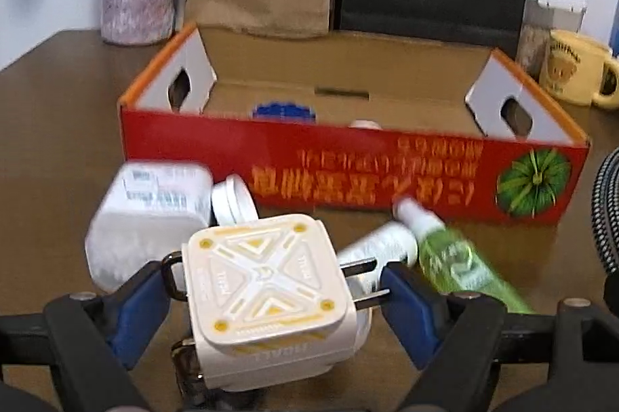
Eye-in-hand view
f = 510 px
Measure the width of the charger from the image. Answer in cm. 4.0 cm.
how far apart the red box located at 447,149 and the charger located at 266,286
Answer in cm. 22.4 cm.
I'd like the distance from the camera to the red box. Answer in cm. 31.6 cm.
